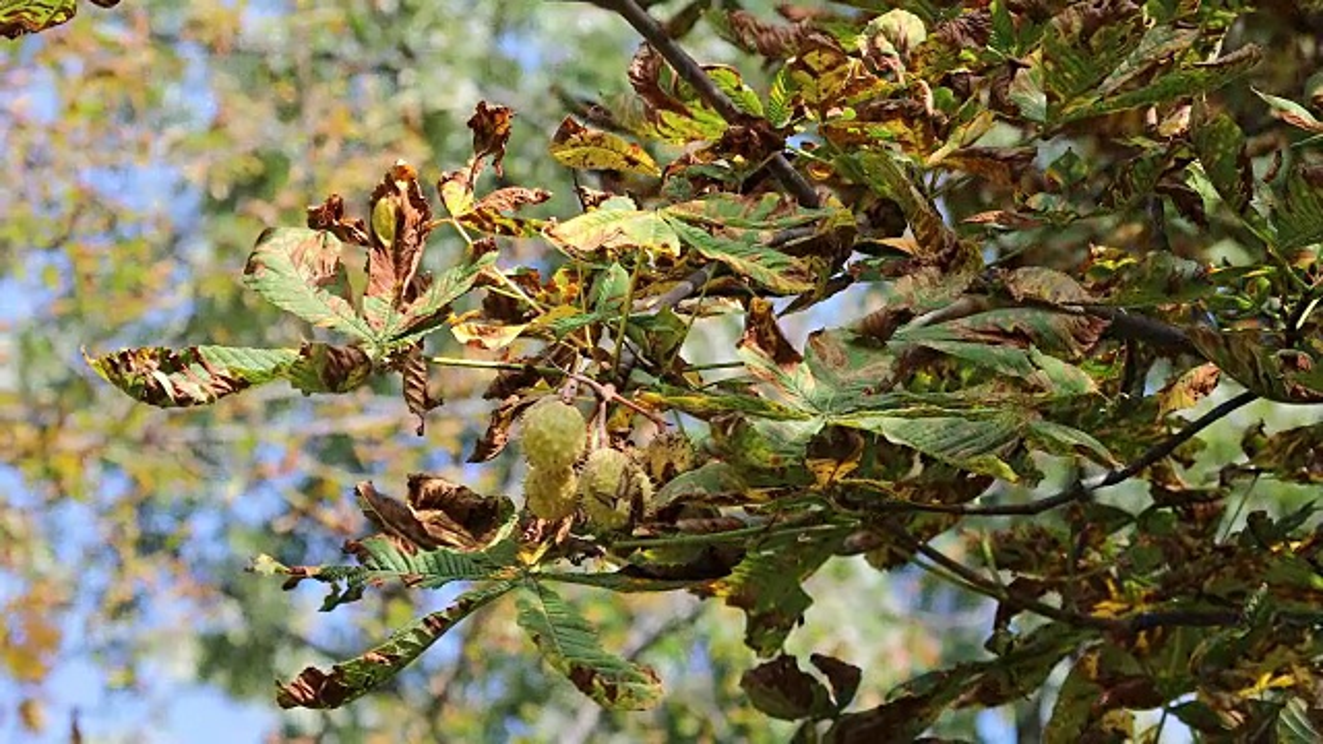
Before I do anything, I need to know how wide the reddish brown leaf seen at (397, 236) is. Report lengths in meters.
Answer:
0.03
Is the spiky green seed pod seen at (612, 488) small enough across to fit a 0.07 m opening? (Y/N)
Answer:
Y.
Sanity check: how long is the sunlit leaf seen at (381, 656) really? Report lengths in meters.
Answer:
0.15
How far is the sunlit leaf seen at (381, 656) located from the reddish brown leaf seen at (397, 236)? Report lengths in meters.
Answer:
0.24
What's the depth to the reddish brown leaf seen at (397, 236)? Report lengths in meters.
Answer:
1.55
